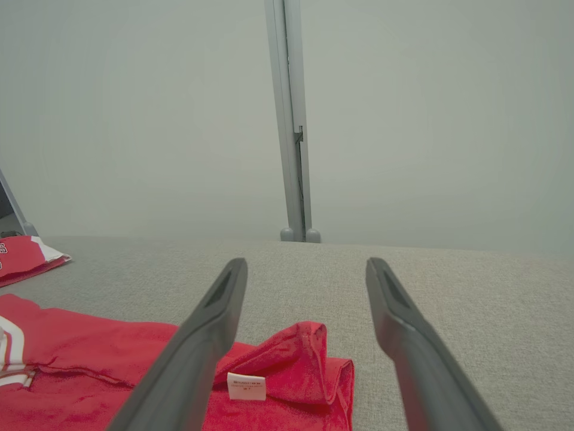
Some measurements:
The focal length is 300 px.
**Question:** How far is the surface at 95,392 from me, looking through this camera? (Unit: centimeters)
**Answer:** 22.6

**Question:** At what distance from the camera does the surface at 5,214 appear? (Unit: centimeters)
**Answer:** 189.6

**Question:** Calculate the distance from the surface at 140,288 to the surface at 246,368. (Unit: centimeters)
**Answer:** 22.8

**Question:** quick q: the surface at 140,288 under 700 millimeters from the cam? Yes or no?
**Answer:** Yes.

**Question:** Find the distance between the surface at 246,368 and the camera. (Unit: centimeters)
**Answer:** 19.9

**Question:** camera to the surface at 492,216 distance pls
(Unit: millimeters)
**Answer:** 659

